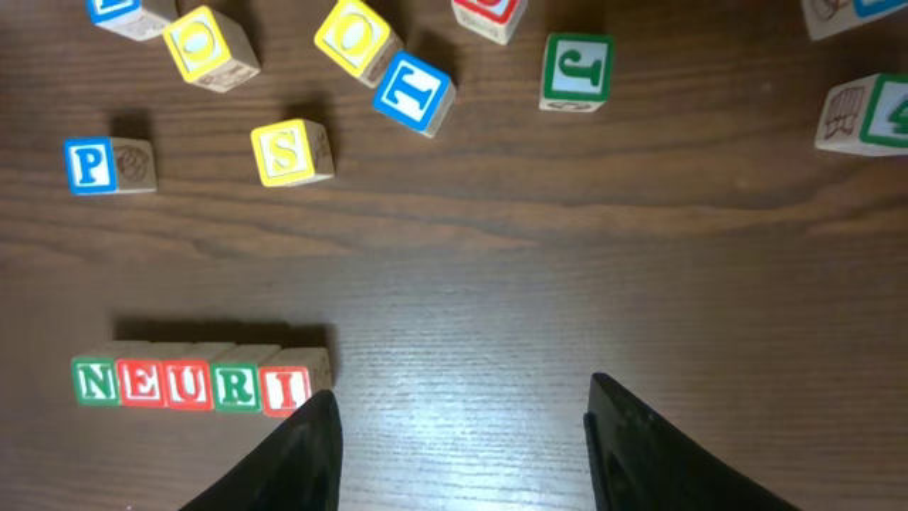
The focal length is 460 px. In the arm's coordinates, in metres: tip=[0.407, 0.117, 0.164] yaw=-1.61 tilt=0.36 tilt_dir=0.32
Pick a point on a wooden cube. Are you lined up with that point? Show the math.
Wooden cube: at (578, 58)
Spot straight below the gripper: (489, 287)
Gap right in the picture ≈ 0.041 m
Gap up in the picture ≈ 0.114 m
Picture right, in the arm's axes = (cos(yaw), sin(yaw)) = (cos(-1.61), sin(-1.61)) = (-0.039, -0.999)
Picture up, in the arm's axes = (-sin(yaw), cos(yaw)) = (0.999, -0.039)
Move = gap right × picture right + gap up × picture up = 0.041 × (-0.039, -0.999) + 0.114 × (0.999, -0.039) = (0.112, -0.045) m
Target = tip + move = (0.407, 0.117) + (0.112, -0.045) = (0.519, 0.072) m
Length of the move = √(0.112² + (-0.045)²) = 0.121 m
Lined up (within 0.02 m)? 0.121 ≥ 0.02, so no
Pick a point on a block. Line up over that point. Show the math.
Block: at (206, 40)
Spot straight below the gripper: (489, 287)
Gap right in the picture ≈ -0.144 m
Gap up in the picture ≈ 0.129 m
Picture right, in the arm's axes = (cos(yaw), sin(yaw)) = (cos(-1.61), sin(-1.61)) = (-0.039, -0.999)
Picture up, in the arm's axes = (-sin(yaw), cos(yaw)) = (0.999, -0.039)
Move = gap right × picture right + gap up × picture up = -0.144 × (-0.039, -0.999) + 0.129 × (0.999, -0.039) = (0.134, 0.139) m
Target = tip + move = (0.407, 0.117) + (0.134, 0.139) = (0.541, 0.256) m
Length of the move = √(0.134² + 0.139²) = 0.193 m
Lined up already (within 0.02 m)? 0.193 ≥ 0.02, so no
